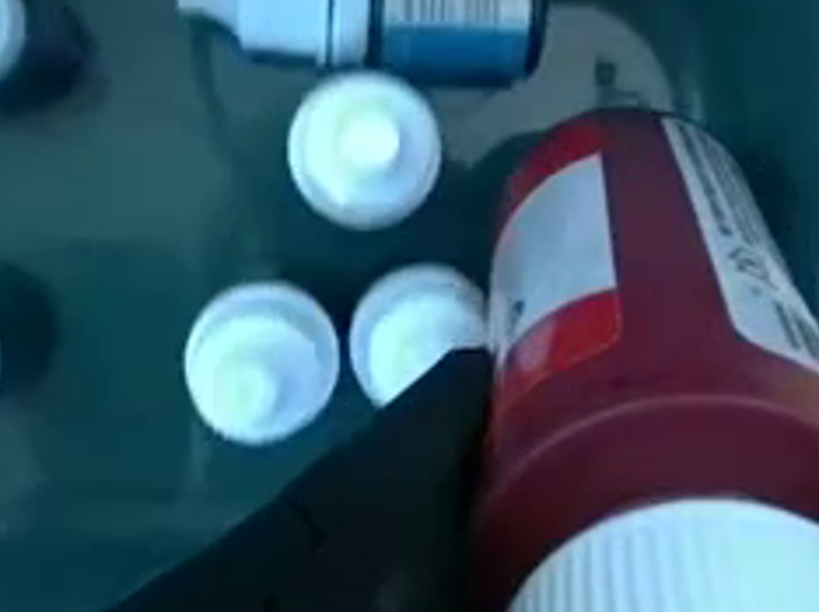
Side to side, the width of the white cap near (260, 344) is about 17 mm.
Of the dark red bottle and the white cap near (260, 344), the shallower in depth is the dark red bottle.
